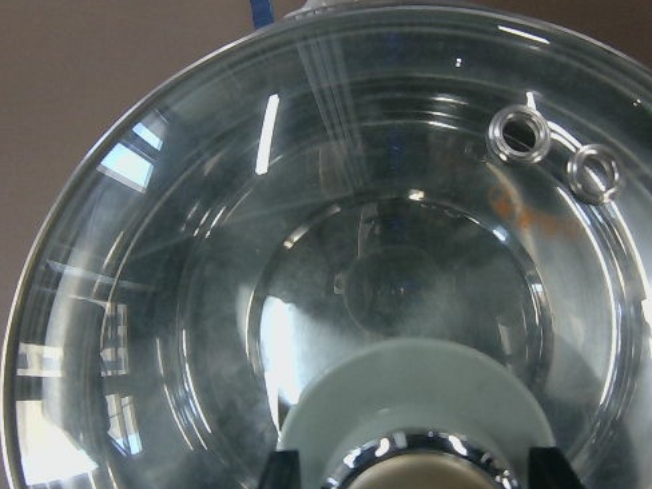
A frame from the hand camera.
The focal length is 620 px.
[request] Which one is more distant from the lens: pixel (88,211) or pixel (156,55)?
[reply] Pixel (156,55).
[request] Could you tell me how far apart pixel (285,361) and pixel (88,211) really are?
[reply] 11.5 centimeters.
[request] closer to camera: pixel (285,361) or pixel (259,34)?
[reply] Pixel (259,34).
[request] how far away is pixel (231,265) from the camera in this shot
[reply] 25.3 centimeters.
[request] Tell me how far into the scene pixel (601,111) sits, measured from the camera.
[reply] 17.8 centimeters.
